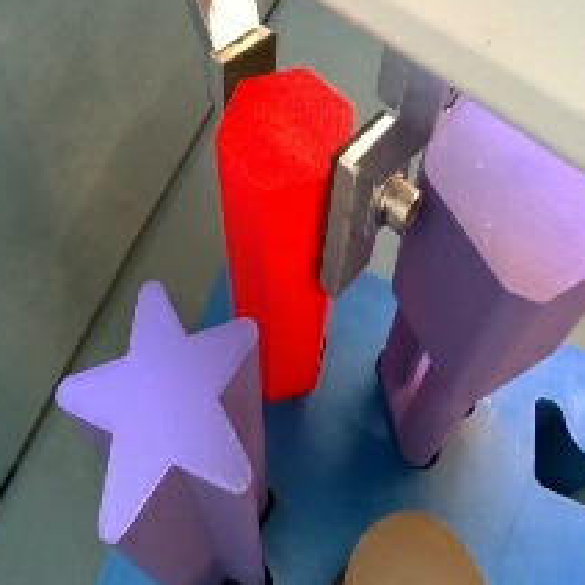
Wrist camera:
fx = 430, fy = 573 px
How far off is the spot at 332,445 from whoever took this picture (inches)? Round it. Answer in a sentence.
From the lens, the spot at 332,445 is about 7 in away.

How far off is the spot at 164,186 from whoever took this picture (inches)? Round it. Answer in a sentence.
From the lens, the spot at 164,186 is about 12 in away.

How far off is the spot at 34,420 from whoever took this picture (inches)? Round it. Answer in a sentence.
From the lens, the spot at 34,420 is about 9 in away.

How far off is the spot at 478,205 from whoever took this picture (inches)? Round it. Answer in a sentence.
From the lens, the spot at 478,205 is about 4 in away.

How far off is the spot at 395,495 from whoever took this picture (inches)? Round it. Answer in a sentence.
From the lens, the spot at 395,495 is about 7 in away.

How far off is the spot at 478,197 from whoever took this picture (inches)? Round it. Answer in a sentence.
From the lens, the spot at 478,197 is about 4 in away.

